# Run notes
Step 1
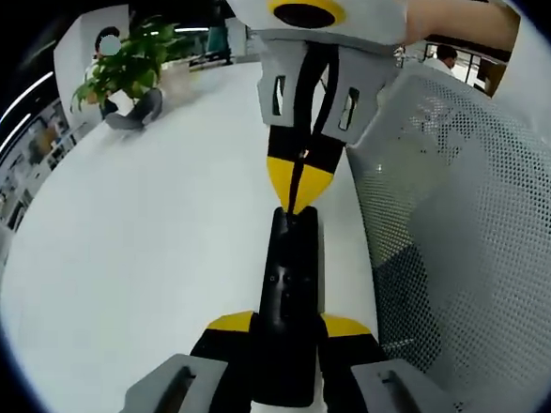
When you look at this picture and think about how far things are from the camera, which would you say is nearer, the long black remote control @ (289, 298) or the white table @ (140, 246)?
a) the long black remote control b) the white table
a) the long black remote control
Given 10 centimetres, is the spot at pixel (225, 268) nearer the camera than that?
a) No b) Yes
a) No
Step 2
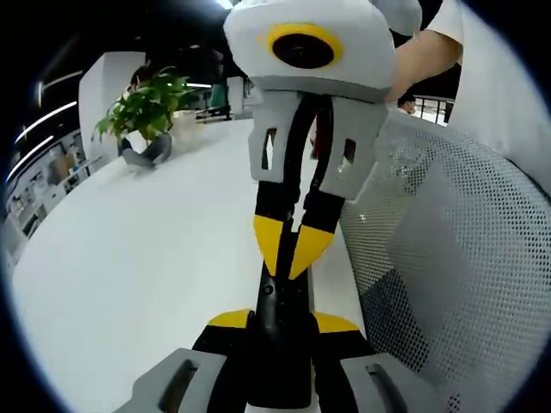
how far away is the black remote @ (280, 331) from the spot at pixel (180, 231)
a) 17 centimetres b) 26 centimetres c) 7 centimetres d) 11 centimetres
a) 17 centimetres
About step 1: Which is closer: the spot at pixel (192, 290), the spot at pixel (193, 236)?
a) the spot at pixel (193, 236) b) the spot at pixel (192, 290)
b) the spot at pixel (192, 290)
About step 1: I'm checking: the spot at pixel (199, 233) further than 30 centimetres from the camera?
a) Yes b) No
b) No
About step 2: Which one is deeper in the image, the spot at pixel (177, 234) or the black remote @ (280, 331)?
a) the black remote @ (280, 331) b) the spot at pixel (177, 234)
b) the spot at pixel (177, 234)
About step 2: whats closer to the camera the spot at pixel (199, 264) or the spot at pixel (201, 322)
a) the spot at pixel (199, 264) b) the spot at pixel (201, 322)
b) the spot at pixel (201, 322)
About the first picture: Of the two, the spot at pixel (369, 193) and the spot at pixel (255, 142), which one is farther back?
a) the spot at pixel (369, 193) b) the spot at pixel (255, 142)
b) the spot at pixel (255, 142)
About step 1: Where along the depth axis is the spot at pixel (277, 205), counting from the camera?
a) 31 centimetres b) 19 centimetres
b) 19 centimetres
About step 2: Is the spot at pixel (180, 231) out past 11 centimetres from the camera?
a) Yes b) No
a) Yes
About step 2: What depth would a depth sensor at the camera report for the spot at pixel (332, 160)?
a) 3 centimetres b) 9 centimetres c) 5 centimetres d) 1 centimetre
b) 9 centimetres
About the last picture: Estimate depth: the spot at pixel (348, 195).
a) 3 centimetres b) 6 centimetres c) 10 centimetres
c) 10 centimetres
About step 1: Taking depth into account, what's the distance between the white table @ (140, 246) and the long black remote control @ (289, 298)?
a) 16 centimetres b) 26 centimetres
a) 16 centimetres
